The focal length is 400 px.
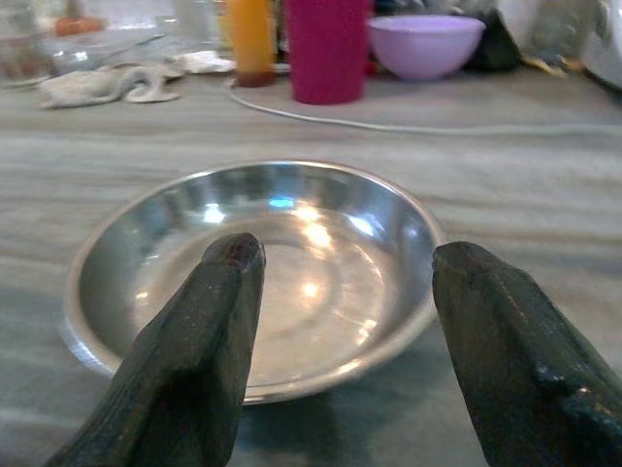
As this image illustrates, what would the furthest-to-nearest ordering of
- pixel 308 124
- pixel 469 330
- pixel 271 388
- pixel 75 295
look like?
pixel 308 124
pixel 75 295
pixel 271 388
pixel 469 330

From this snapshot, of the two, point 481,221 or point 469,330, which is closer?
point 469,330

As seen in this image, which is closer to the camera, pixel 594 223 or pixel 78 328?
pixel 78 328

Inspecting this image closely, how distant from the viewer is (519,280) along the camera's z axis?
0.242 ft

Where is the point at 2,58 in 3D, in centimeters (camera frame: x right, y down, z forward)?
(-40.1, -22.7, 51.1)

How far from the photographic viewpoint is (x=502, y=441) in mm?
68

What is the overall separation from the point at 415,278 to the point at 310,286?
0.160 feet

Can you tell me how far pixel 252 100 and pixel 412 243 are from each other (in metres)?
0.338

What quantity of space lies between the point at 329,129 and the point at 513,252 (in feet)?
0.702

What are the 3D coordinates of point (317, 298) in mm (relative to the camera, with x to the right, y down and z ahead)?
(3, 29, 179)

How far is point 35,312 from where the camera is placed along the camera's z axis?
0.599 ft

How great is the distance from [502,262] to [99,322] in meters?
0.141

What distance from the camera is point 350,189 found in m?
0.214

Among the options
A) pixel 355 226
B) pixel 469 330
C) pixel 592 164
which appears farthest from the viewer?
pixel 592 164

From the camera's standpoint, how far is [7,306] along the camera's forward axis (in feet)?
0.613

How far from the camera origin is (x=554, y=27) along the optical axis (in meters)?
0.543

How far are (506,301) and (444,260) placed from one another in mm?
27

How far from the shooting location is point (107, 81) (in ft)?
1.532

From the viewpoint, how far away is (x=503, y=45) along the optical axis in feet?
1.661

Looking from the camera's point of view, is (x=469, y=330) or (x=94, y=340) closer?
(x=469, y=330)

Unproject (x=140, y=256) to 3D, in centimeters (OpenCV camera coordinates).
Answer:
(-8.3, 1.1, 19.3)

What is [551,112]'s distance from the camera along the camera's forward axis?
38.3 centimetres

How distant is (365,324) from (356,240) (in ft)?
0.163
